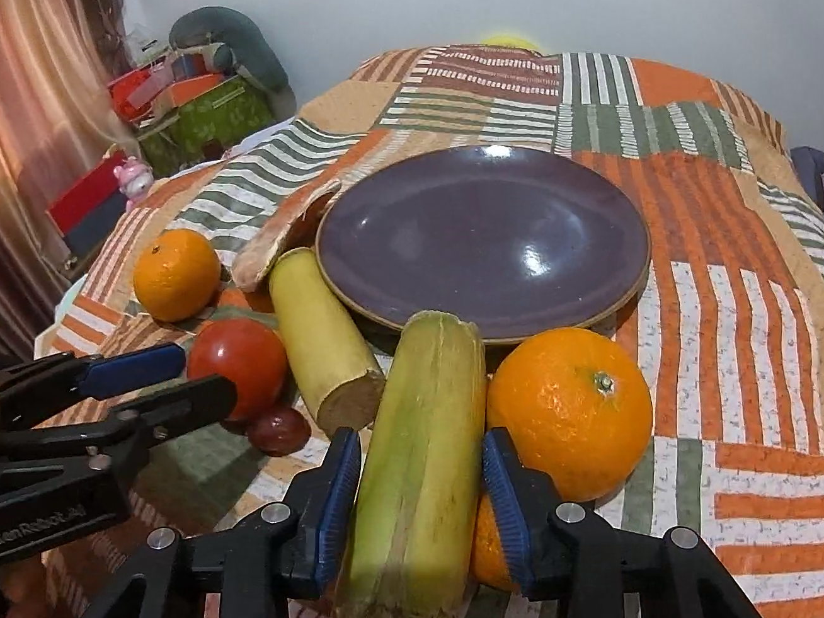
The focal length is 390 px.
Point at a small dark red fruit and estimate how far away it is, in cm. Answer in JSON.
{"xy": [277, 429], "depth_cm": 15.7}
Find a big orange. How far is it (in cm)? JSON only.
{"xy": [569, 411], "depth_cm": 11.3}
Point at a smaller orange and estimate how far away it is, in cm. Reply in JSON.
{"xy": [490, 549], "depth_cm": 9.4}
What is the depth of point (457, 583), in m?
0.08
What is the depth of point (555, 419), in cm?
11.4
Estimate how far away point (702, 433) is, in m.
0.13
